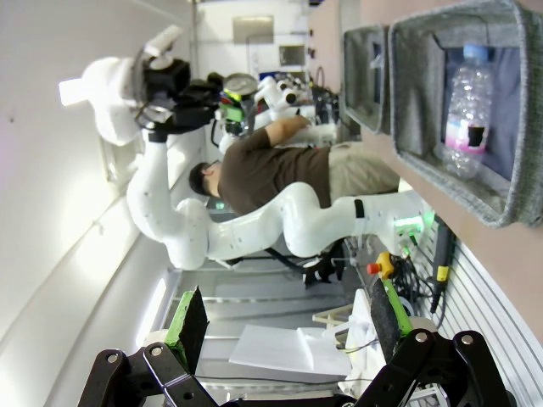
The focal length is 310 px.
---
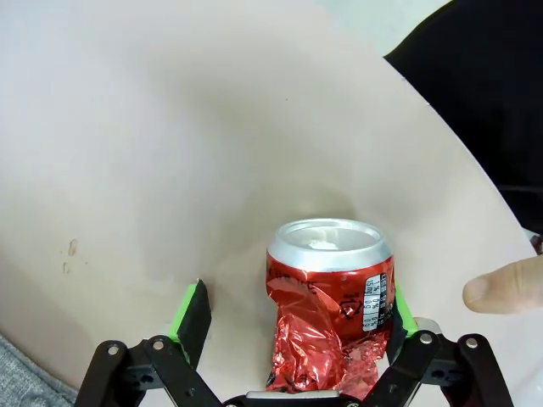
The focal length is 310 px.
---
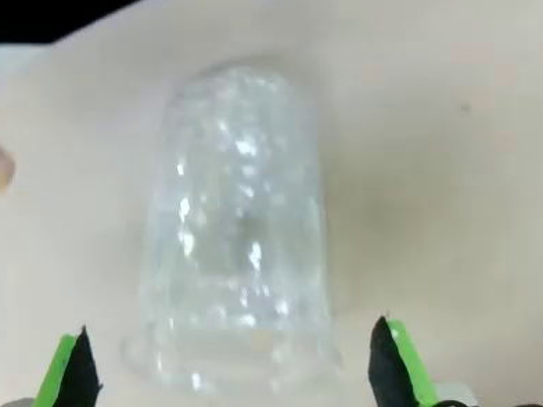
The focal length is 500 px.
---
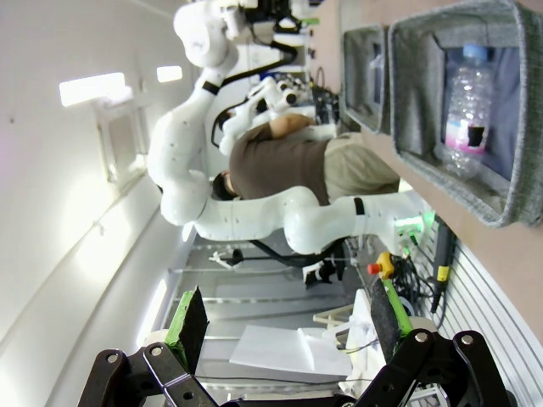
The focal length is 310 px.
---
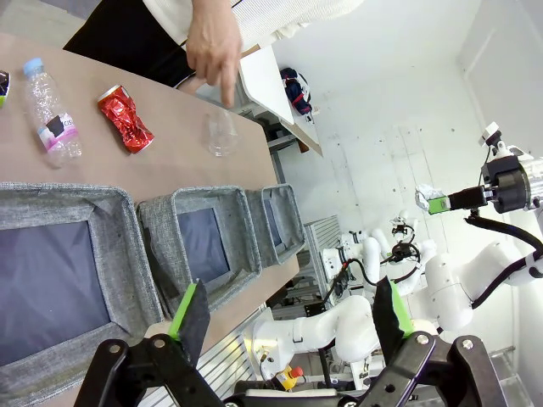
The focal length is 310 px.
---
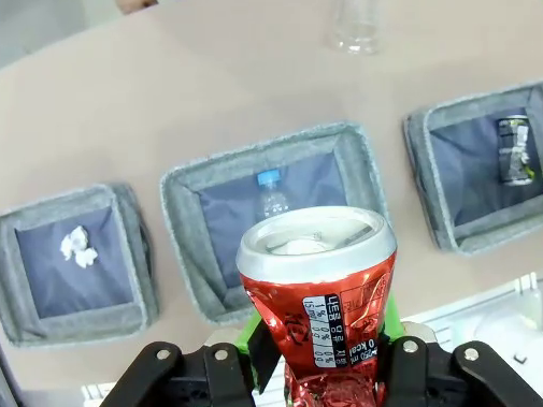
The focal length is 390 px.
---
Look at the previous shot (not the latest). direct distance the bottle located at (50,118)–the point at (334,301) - 205.8 centimeters
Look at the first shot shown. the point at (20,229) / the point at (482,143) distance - 204.9 centimeters
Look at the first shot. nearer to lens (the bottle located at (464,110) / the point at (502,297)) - the bottle located at (464,110)
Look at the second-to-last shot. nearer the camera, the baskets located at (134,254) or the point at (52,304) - the point at (52,304)
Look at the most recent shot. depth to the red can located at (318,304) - 9.6 centimeters
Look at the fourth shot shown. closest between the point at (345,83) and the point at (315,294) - the point at (345,83)
